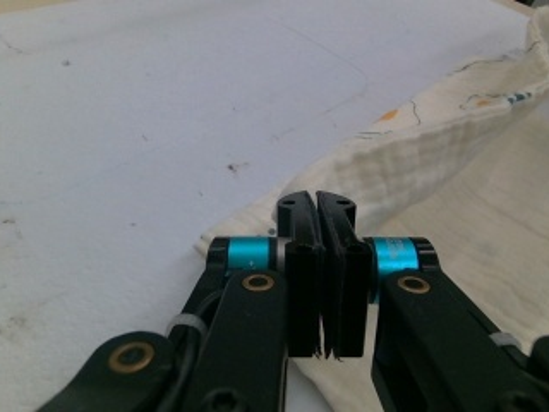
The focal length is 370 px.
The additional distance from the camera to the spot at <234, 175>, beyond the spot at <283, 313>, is 0.155 m.
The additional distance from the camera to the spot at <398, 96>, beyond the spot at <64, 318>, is 0.149 m.
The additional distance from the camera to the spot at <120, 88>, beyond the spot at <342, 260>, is 0.178 m.
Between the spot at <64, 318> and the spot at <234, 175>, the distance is 0.111 m.
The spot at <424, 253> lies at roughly 0.083 m from the camera.
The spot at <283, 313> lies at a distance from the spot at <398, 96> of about 0.279 m.
